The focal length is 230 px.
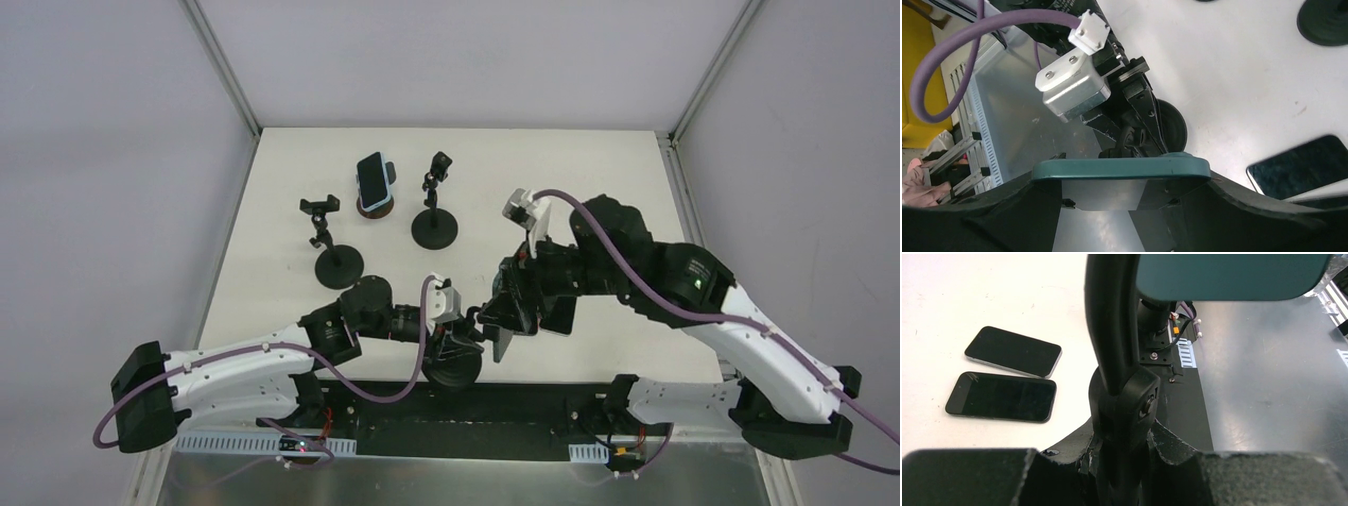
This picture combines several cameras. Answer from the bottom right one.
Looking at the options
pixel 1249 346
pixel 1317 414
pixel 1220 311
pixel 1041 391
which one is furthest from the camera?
pixel 1220 311

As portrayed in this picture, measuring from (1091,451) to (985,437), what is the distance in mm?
311

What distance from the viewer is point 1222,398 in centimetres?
39.8

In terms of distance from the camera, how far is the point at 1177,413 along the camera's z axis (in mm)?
371

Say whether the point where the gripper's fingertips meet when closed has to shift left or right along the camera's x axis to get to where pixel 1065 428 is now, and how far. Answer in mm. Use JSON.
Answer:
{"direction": "left", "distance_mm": 91}

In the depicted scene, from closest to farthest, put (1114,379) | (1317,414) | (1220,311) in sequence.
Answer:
(1114,379) → (1317,414) → (1220,311)

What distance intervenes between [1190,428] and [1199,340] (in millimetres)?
193

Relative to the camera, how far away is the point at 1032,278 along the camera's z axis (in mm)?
495

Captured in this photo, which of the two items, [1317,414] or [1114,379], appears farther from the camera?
[1317,414]

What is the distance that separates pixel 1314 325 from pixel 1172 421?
0.451 m

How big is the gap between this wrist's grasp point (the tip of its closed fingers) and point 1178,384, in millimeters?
265

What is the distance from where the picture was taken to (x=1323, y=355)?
0.483 m

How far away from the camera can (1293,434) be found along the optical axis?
380mm

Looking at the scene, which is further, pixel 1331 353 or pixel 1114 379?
pixel 1331 353

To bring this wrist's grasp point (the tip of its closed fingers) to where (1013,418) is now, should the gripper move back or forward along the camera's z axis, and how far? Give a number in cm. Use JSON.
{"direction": "forward", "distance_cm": 18.1}

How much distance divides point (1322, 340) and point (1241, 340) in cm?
20.3

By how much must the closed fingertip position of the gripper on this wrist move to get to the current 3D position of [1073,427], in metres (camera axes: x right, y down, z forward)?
(-0.079, 0.049, 0.191)

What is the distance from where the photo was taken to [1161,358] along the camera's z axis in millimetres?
415

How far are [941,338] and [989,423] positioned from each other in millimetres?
192

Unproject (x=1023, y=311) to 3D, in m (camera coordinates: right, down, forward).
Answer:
(-0.203, -0.138, 0.442)

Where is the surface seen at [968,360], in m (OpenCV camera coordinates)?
(-0.264, -0.036, 0.374)

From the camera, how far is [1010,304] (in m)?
0.447

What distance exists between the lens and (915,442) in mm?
303

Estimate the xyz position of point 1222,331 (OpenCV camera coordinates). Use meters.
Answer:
(0.198, -0.108, 0.480)

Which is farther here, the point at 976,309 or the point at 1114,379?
the point at 976,309

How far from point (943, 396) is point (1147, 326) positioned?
34.6 centimetres

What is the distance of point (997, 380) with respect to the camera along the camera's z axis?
355 mm
